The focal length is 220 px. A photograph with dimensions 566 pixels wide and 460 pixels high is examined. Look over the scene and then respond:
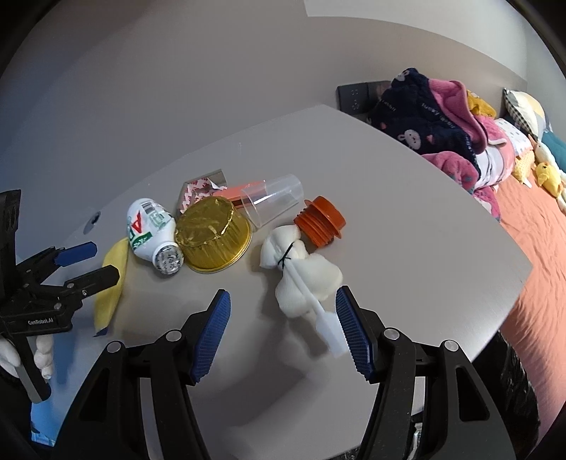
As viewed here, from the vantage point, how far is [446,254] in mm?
162

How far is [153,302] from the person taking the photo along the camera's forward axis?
0.645 ft

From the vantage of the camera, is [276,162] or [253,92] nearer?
[276,162]

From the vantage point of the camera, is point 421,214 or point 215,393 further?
point 421,214

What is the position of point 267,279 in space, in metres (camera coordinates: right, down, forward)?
(-0.014, 0.036, 0.190)

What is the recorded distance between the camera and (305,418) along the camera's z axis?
0.11 meters

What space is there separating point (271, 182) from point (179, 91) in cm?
28.3

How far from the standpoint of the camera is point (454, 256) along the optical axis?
15.8 centimetres

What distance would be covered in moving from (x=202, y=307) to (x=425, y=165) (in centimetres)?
32.1

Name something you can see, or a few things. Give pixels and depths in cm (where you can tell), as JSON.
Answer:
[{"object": "white tied wad", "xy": [301, 269], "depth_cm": 15.7}, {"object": "grey table", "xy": [406, 218], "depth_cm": 19.7}, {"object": "clear plastic cup", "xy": [272, 203]}]

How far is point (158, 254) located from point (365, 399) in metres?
0.21

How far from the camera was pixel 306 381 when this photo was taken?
0.427 feet

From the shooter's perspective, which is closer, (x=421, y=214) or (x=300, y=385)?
(x=300, y=385)

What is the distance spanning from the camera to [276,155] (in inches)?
12.26

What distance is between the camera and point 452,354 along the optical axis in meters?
0.06

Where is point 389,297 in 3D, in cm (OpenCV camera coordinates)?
(8.5, 4.8, 15.5)

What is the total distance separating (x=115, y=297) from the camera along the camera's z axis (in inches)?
7.40

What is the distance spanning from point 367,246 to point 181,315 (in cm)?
18.7
